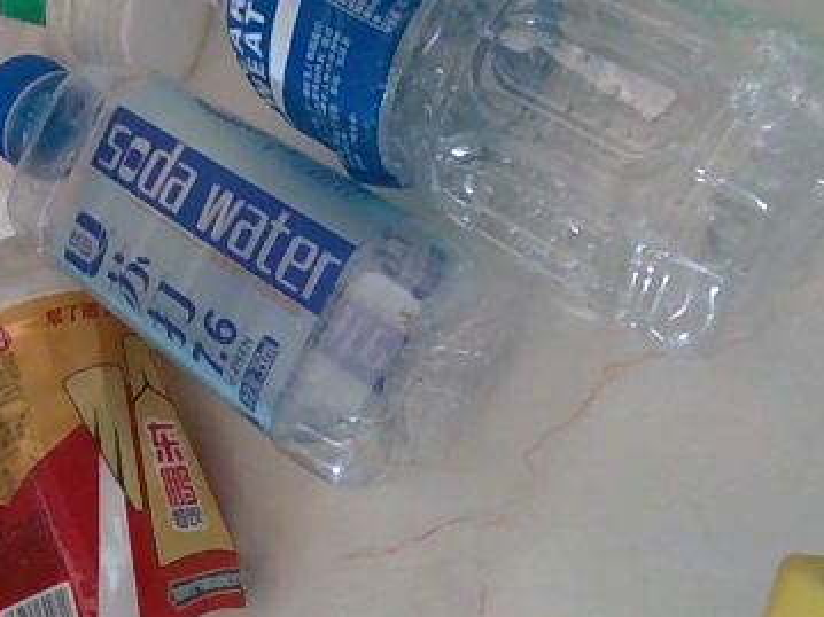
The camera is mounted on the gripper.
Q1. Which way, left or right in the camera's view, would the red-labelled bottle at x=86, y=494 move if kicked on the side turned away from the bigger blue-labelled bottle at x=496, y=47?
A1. right

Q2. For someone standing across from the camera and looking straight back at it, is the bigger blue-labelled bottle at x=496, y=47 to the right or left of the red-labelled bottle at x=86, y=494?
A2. left

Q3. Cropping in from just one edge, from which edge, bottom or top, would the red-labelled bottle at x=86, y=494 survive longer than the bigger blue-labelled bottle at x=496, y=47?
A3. top

